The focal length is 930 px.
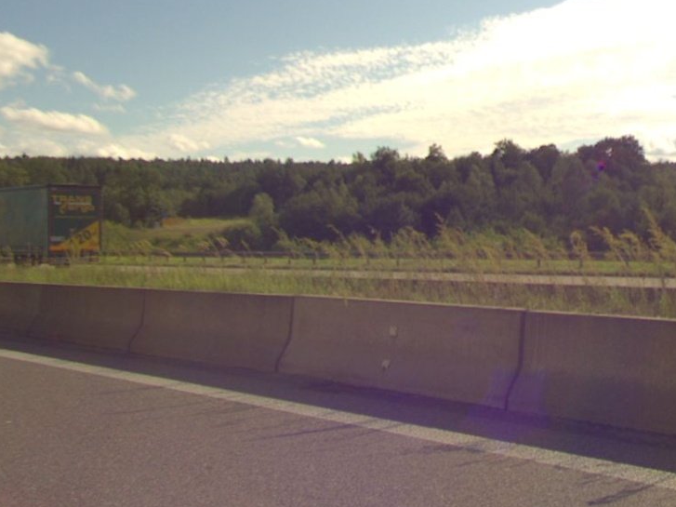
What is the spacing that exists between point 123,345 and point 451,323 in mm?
6236

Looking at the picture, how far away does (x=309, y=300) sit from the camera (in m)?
10.6

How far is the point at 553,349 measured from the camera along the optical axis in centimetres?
772

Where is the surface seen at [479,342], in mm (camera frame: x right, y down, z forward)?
(1296, 799, 8443)

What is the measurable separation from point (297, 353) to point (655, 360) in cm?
460

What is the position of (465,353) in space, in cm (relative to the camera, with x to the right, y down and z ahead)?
(119, 91, 859)

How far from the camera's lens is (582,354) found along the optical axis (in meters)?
7.50

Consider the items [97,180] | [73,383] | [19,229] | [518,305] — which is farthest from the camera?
[19,229]

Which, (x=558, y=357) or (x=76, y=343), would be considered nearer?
(x=558, y=357)

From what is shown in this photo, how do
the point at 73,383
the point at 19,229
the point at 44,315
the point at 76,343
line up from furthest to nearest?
the point at 19,229, the point at 44,315, the point at 76,343, the point at 73,383

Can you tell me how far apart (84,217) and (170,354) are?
3444 cm

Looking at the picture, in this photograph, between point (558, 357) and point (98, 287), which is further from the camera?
point (98, 287)

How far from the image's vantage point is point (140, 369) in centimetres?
1148

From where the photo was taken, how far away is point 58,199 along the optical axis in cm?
4552

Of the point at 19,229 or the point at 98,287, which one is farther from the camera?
the point at 19,229

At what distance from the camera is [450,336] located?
28.8 ft

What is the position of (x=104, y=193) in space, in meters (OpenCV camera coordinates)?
(-10.42, -2.78, 46.04)

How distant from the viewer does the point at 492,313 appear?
27.4 feet

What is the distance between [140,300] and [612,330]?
800 centimetres

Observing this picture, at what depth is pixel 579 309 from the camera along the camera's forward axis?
8.52 meters

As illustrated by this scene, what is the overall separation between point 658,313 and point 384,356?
294 centimetres

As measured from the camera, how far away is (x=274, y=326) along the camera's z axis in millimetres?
11023

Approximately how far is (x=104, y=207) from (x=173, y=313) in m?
34.3
